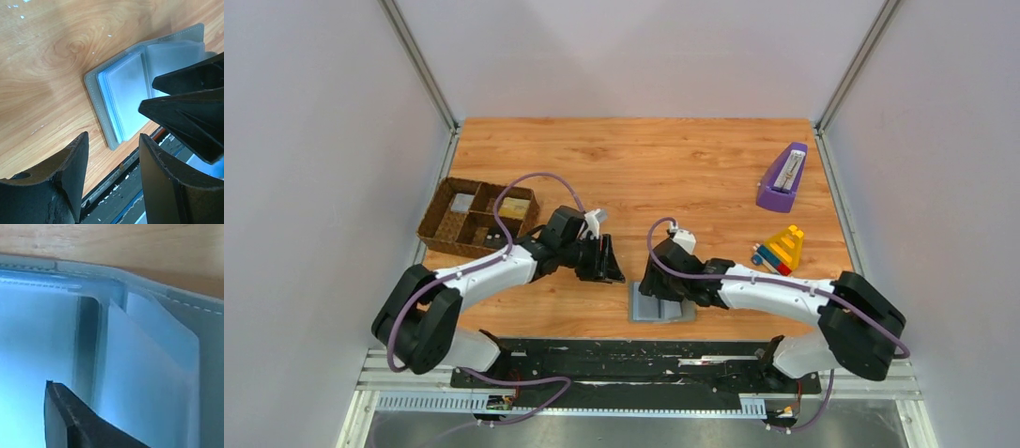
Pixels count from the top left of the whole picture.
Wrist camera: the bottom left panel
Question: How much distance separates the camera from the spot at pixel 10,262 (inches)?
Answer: about 6.4 inches

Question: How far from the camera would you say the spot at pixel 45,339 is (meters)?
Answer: about 0.169 meters

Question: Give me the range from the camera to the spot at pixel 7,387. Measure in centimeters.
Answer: about 17.9 centimeters

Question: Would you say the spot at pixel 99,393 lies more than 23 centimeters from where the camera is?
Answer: no

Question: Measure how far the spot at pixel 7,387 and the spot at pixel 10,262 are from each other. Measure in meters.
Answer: about 0.050 meters

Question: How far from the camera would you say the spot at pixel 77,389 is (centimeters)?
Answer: about 17.3 centimeters

